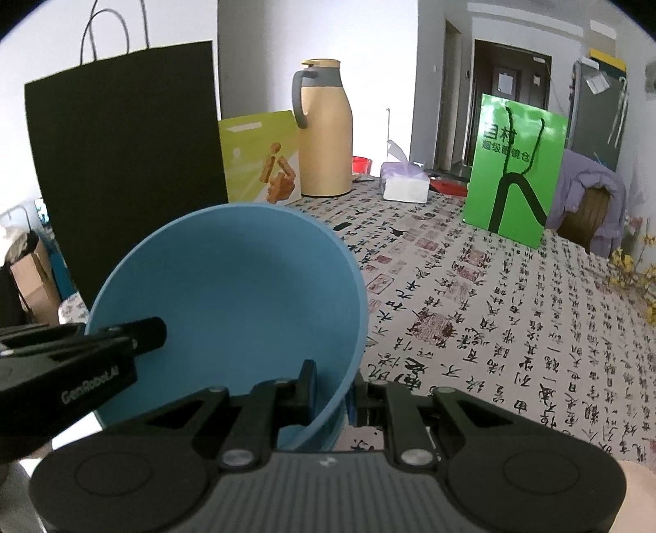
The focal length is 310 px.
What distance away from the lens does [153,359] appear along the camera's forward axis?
16.1cm

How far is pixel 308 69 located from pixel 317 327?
602 millimetres

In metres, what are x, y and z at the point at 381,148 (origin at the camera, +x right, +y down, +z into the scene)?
(0.530, -1.479, 2.777)

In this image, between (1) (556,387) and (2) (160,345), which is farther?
(1) (556,387)

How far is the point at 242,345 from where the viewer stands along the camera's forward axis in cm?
19.2

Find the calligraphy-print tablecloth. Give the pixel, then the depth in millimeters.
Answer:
[492, 308], 372 millimeters

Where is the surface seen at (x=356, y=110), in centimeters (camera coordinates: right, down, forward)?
(27.9, -188.6, 267.4)

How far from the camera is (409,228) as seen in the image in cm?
55.0

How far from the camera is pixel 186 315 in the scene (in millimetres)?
180

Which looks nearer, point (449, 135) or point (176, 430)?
point (176, 430)

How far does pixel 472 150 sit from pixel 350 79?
2.464 metres

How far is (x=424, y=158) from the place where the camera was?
116.34 inches

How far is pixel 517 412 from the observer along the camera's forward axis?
247 mm

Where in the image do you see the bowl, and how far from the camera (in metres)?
[230, 287], 0.187 metres

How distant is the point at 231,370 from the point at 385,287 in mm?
263

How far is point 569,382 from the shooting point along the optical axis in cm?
26.5

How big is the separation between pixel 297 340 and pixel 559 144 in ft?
1.866

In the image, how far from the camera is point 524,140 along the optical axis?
1.394 feet
